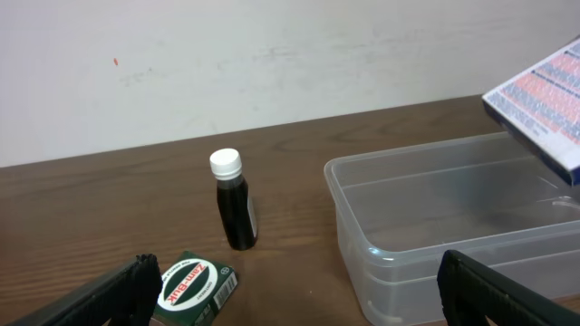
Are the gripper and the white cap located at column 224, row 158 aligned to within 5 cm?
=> Nope
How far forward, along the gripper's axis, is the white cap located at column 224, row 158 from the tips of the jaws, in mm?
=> 199 mm
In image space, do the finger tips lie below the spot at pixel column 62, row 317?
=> Nope
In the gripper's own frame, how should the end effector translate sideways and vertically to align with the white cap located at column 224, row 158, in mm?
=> Left 68 mm, then down 54 mm
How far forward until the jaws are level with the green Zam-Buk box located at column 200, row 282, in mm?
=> 130 mm
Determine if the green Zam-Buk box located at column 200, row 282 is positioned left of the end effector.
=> Yep
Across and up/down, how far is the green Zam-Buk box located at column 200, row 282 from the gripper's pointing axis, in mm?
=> Left 86 mm, then down 152 mm
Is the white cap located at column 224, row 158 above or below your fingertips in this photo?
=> Above
